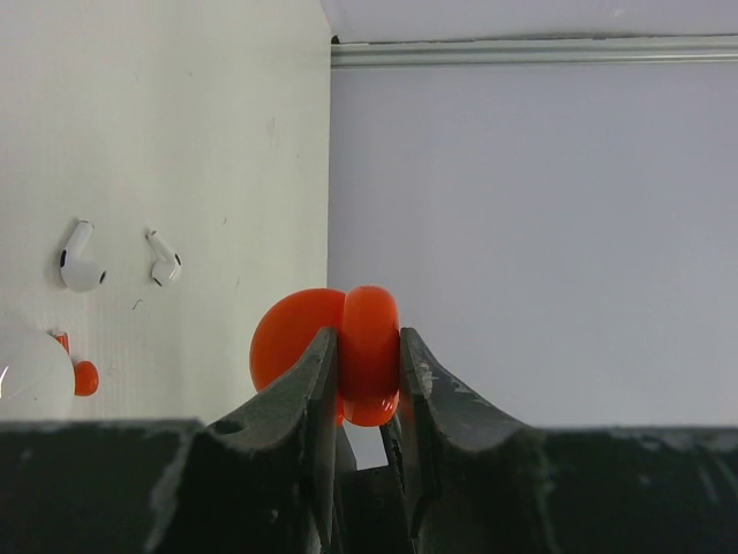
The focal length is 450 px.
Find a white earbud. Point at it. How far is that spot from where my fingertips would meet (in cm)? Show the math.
Where the fingertips would meet: at (368, 334), depth ≈ 14.9 cm
White earbud: at (83, 276), depth ≈ 19.3 cm
Forward = object depth − fingertip depth = 19.3 − 14.9 = 4.4 cm
Right of the fingertips ≈ -12.4 cm
Down from the fingertips ≈ -1.9 cm
Distance = √(forward² + right² + down²) = √(4.4² + (-12.4)² + (-1.9)²) = 13.3 cm
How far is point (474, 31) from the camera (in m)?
0.721
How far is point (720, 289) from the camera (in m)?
0.745
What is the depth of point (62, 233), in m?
0.192
